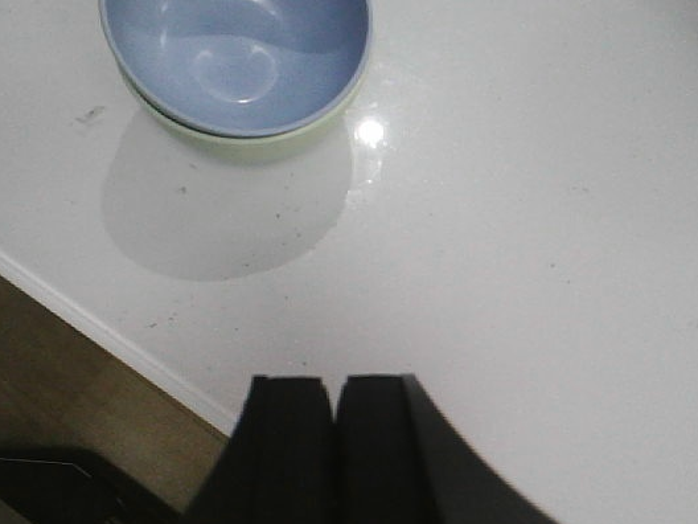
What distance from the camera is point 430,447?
9.1 centimetres

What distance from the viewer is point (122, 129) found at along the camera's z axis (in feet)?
1.230

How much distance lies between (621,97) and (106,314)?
32.9 centimetres

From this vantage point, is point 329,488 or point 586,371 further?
point 586,371

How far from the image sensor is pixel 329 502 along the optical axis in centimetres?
8.5

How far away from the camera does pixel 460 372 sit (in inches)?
13.42

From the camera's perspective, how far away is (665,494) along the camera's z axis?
328mm

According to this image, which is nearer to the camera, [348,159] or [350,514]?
[350,514]

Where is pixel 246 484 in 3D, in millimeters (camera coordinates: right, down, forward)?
(-13, 29, 84)

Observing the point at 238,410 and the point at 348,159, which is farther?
the point at 348,159

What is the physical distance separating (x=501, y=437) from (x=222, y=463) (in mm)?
267

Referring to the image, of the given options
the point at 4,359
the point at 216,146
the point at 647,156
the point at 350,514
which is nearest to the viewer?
the point at 350,514

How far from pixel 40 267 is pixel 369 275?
0.176m

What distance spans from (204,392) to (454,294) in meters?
0.141

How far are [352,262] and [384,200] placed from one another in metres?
0.043

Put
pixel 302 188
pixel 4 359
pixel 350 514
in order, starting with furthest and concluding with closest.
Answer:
pixel 4 359, pixel 302 188, pixel 350 514

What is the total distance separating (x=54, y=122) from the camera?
0.373 metres

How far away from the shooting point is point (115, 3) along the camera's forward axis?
1.032ft

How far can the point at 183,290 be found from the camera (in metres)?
0.344

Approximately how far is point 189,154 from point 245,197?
0.140 ft

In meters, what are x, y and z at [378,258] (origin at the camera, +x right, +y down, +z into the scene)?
(0.016, -0.002, 0.359)

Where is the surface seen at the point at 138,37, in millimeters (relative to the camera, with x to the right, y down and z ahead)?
(-111, -118, 338)

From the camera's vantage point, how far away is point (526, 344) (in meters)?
0.349
